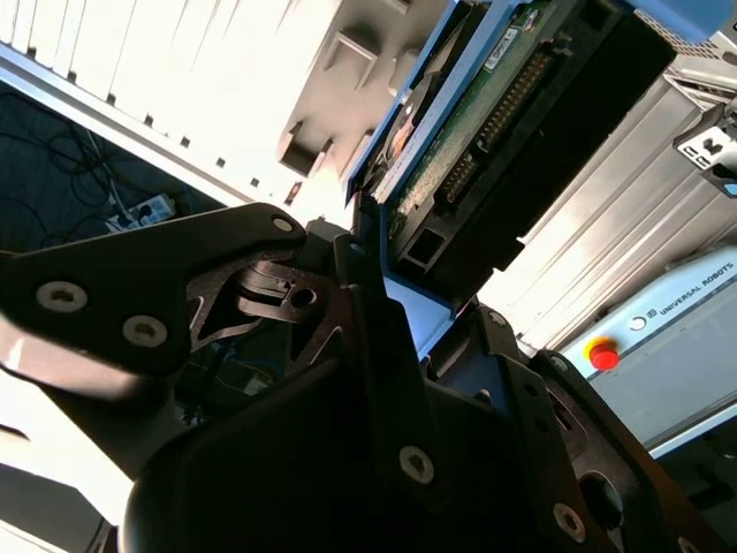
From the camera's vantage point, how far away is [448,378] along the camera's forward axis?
0.127 meters

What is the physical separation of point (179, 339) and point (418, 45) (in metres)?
0.396

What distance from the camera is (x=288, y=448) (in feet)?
0.221

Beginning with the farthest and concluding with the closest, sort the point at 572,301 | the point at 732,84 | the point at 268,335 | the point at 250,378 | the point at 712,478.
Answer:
the point at 712,478 → the point at 250,378 → the point at 268,335 → the point at 572,301 → the point at 732,84

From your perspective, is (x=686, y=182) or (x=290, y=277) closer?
(x=290, y=277)

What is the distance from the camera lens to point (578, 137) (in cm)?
11.1

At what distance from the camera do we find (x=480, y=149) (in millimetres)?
118

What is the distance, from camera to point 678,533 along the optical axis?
8.4 cm

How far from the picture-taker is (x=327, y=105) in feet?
1.400

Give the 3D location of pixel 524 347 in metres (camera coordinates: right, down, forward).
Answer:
(0.197, 0.091, 0.567)

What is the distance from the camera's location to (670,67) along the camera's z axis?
1.144 feet

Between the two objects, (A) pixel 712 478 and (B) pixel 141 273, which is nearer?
(B) pixel 141 273

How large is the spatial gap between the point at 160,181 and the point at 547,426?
4.804 feet

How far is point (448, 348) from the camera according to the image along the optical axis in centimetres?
13.4

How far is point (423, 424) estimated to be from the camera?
76 mm

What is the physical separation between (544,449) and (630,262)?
0.489 metres

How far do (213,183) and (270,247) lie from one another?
42.0 centimetres

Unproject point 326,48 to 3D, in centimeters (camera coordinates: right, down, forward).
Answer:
(-3.6, -20.2, 40.6)

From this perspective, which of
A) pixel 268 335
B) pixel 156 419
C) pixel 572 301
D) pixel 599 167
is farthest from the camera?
pixel 268 335

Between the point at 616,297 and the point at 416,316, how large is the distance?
1.548 feet

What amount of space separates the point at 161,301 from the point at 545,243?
48.0 cm

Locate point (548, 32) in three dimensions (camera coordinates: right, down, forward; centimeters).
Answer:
(4.3, -5.7, 10.7)

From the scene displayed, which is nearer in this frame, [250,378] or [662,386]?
[662,386]
